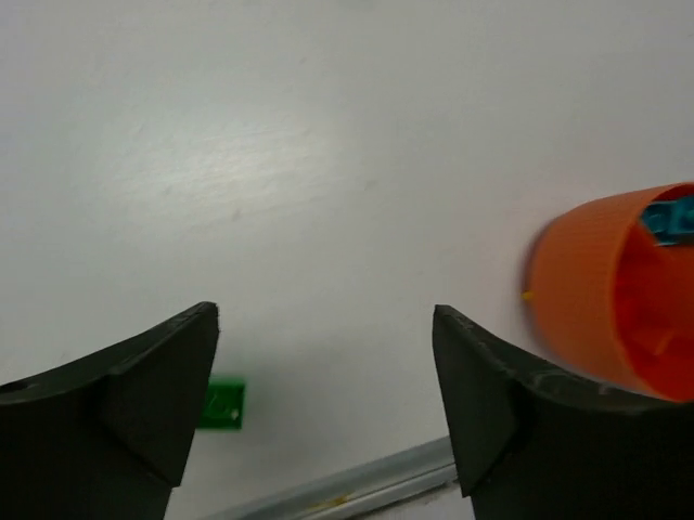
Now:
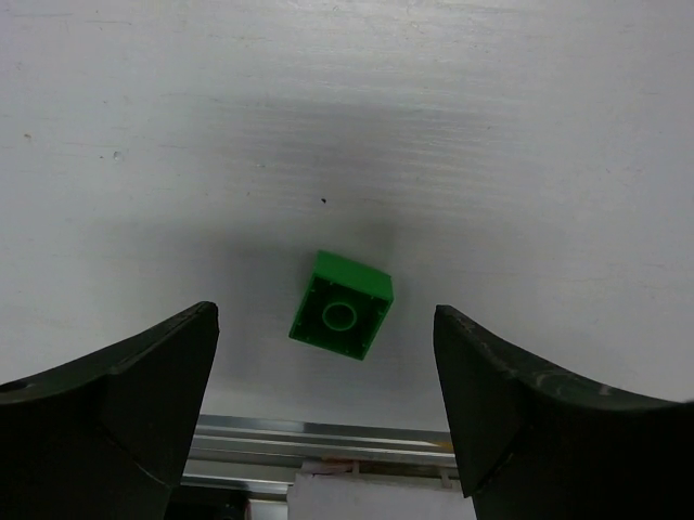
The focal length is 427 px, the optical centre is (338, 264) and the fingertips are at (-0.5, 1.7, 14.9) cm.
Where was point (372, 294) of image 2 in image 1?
[232, 383]
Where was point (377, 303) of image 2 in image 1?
[238, 390]
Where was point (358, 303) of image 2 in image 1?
[227, 397]
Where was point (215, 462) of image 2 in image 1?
out of view
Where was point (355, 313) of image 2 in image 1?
[226, 404]
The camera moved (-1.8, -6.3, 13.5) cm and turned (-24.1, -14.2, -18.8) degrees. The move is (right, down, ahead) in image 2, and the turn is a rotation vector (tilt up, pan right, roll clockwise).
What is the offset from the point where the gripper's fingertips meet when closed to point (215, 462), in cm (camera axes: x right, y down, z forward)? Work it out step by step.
In image 1: out of view, so can't triangulate
Estimated depth ≈ 24.2 cm
Right of the camera ≈ -7.1 cm
Down from the camera ≈ 11.3 cm
Offset = (right, down, depth) - fingertips = (-7.1, 11.3, 24.2) - (-0.5, 1.7, 14.9) = (-6.6, 9.6, 9.3) cm
If I closed now, would that point be between the fingertips? no
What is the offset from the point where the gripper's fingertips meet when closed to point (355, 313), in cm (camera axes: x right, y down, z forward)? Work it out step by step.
In image 1: (226, 404)
Lens distortion: small
Corrected for the turn = (226, 404) rotated by (24.1, 14.2, 18.8) degrees = (328, 197)
Disparity in y = 197 - 313 = -116 px
Pixels from centre = 197 - 264 = -67 px
Depth = (focal length * move down - pixels from centre * move ahead) / disparity = (427 * (-6.3) - (-67) * 13.5) / (-116) = (-2690.1 - (-904.5)) / (-116) = -1785.6 / (-116) = 15.4 cm
Right of the camera = (x - centre x) * depth / focal length = (355 - 338) * 15.4 / 427 = 0.6 cm
Down from the camera = (y - centre y) * depth / focal length = (313 - 264) * 15.4 / 427 = 1.8 cm
Offset = (right, down, depth) - fingertips = (0.6, 1.8, 15.4) - (-0.5, 1.7, 14.9) = (1.1, 0.1, 0.5) cm
If I closed now, would that point be between the fingertips? yes
